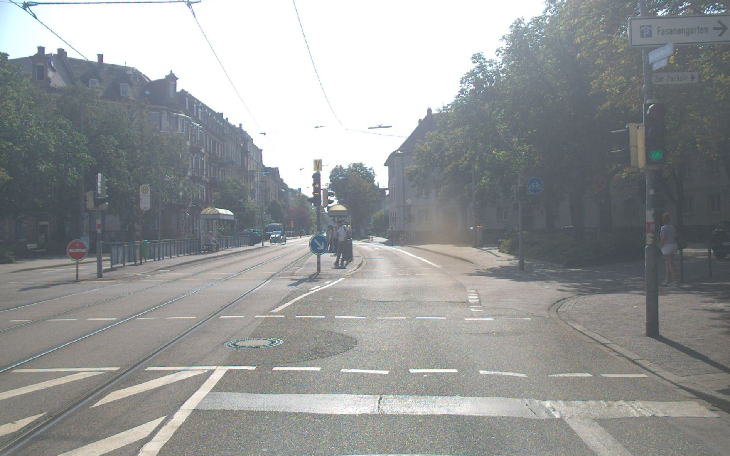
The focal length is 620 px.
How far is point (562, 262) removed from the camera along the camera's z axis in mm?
24276

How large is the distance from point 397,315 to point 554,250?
1691 cm

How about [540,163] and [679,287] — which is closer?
[679,287]

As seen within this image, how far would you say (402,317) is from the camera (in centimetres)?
1064

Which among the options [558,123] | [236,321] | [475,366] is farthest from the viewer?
[558,123]

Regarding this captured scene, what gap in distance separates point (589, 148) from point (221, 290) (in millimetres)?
17777

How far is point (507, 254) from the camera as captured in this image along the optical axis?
102 feet

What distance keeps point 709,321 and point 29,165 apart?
35.9m

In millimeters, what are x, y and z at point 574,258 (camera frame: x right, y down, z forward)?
(8186, 1135, 24205)

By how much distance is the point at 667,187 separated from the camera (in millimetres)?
56155

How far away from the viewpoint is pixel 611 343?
27.2 ft

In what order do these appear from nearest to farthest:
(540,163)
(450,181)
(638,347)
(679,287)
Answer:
1. (638,347)
2. (679,287)
3. (540,163)
4. (450,181)

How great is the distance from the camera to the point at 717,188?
5106cm

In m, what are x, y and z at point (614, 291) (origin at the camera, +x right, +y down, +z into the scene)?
(5.71, 1.40, 14.23)

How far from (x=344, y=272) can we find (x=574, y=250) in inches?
387

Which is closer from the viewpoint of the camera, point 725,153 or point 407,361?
point 407,361

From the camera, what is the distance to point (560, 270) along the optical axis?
70.1 ft

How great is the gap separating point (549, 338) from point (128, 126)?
55.3 metres

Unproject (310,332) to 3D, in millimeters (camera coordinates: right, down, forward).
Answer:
(-795, 1450, 9067)

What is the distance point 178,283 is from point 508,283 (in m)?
9.67

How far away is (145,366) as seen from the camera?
22.8ft

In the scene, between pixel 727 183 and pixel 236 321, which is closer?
pixel 236 321

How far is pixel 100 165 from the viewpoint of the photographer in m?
46.2
